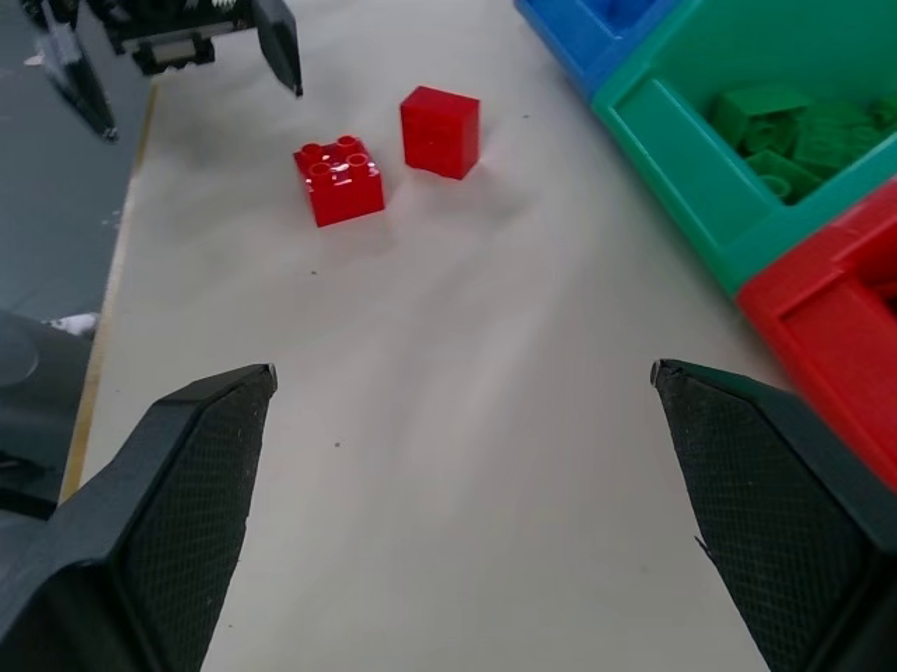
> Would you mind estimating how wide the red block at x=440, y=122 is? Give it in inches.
roughly 1.4in
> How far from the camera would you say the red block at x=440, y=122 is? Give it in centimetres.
24.3cm, roughly.
